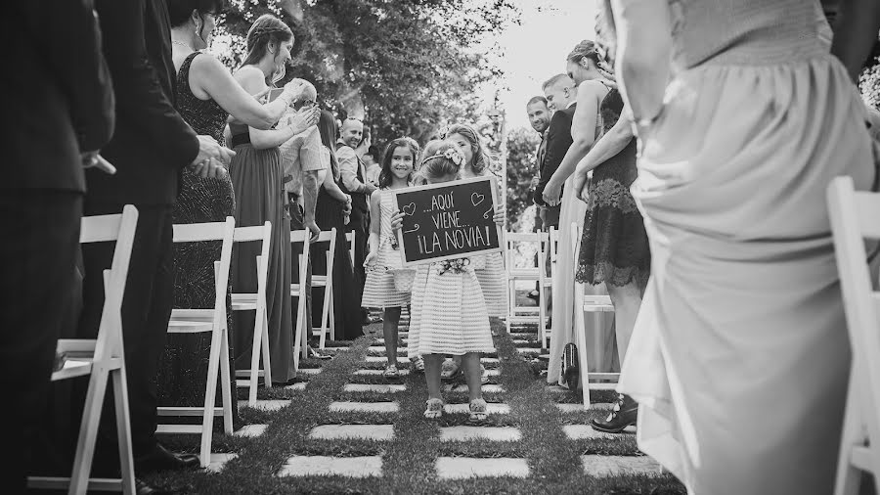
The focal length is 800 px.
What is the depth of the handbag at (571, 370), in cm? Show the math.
Opposite edges: (572, 342), (570, 390)
Actual size: about 30.5 cm
Apparent size = sqrt((572 - 570)^2 + (390 - 342)^2) = 48 px
Distance = focal length * actual size / apparent size = 800 * 30.5 / 48 = 508.3 cm
